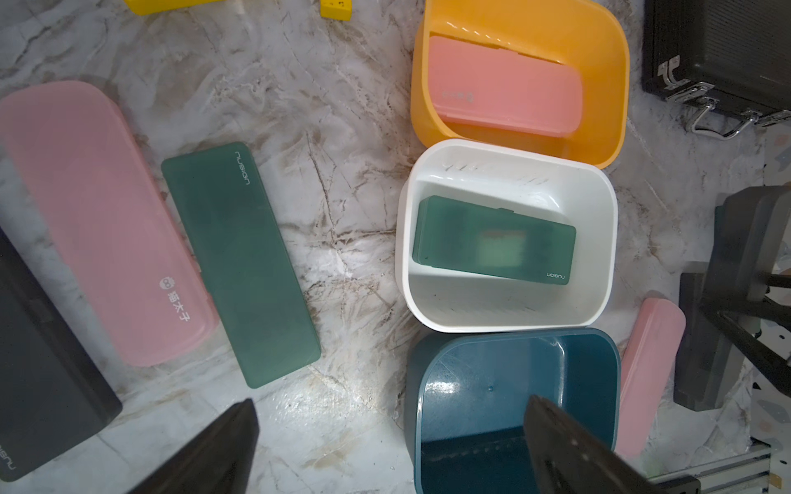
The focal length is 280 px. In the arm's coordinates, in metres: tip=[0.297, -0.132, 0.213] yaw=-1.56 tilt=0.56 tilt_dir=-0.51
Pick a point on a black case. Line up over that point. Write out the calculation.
Black case: at (75, 392)
Going straight down, the gripper lands at: (332, 311)
Error right in the picture ~ -0.193 m
Error up in the picture ~ -0.043 m
Picture right, in the arm's axes = (cos(yaw), sin(yaw)) = (cos(-1.56), sin(-1.56)) = (0.011, -1.000)
Picture up, in the arm's axes = (-sin(yaw), cos(yaw)) = (1.000, 0.011)
Move = error right * picture right + error up * picture up = -0.193 * (0.011, -1.000) + (-0.043) * (1.000, 0.011) = (-0.045, 0.193) m
Goal = tip + move = (0.297, -0.132) + (-0.045, 0.193) = (0.252, 0.061) m
Length of the move = sqrt((-0.045)**2 + 0.193**2) = 0.198 m
Lined up before the move (within 0.02 m)? 0.198 >= 0.02, so no
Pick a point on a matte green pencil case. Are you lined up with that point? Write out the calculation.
Matte green pencil case: at (468, 237)
Going straight down, the gripper lands at: (332, 311)
Error right in the picture ~ 0.141 m
Error up in the picture ~ 0.072 m
Picture right, in the arm's axes = (cos(yaw), sin(yaw)) = (cos(-1.56), sin(-1.56)) = (0.011, -1.000)
Picture up, in the arm's axes = (-sin(yaw), cos(yaw)) = (1.000, 0.011)
Move = error right * picture right + error up * picture up = 0.141 * (0.011, -1.000) + 0.072 * (1.000, 0.011) = (0.074, -0.140) m
Goal = tip + move = (0.297, -0.132) + (0.074, -0.140) = (0.371, -0.272) m
Length of the move = sqrt(0.074**2 + (-0.140)**2) = 0.158 m
Lined up (within 0.02 m)? 0.158 >= 0.02, so no
